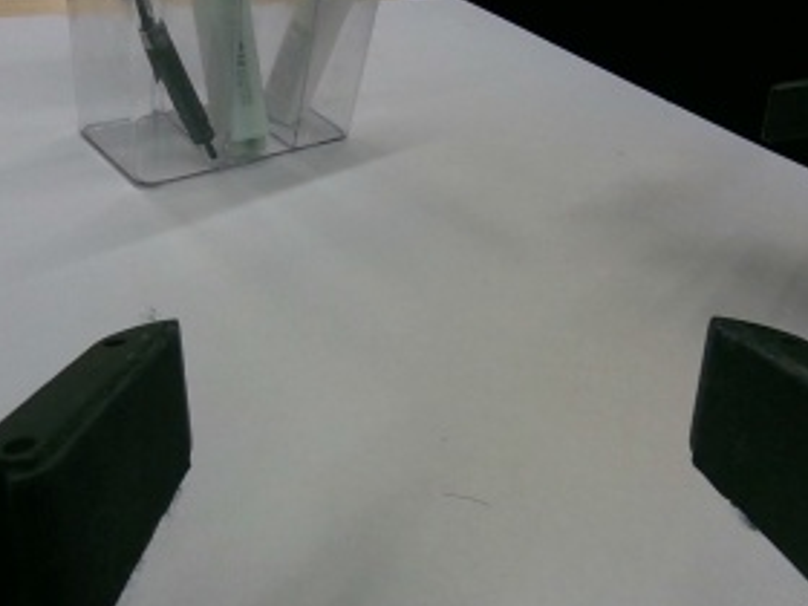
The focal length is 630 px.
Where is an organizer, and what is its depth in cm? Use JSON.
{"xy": [220, 44], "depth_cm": 25.1}
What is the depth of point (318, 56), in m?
0.29
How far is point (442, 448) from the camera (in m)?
0.20
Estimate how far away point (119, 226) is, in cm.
24.6
